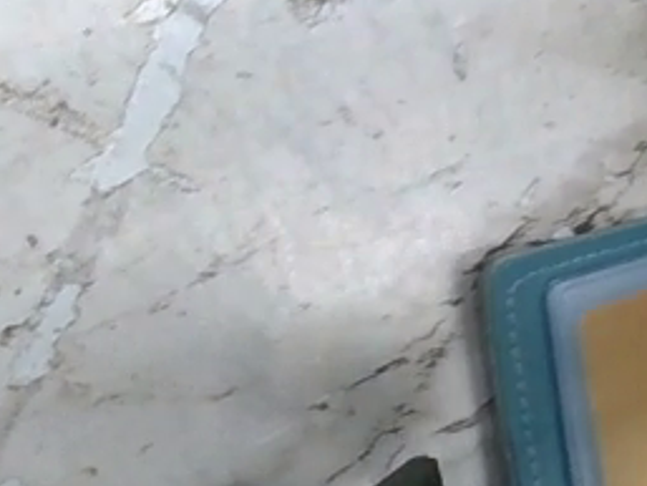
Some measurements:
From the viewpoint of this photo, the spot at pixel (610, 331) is 18.1 centimetres away.
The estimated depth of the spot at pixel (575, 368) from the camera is 17.9 centimetres.
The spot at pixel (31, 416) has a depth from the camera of 15.8 centimetres.
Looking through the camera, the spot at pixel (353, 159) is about 17.1 centimetres away.
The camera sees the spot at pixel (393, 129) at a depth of 17.2 centimetres.
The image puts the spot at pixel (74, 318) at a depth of 15.9 centimetres.
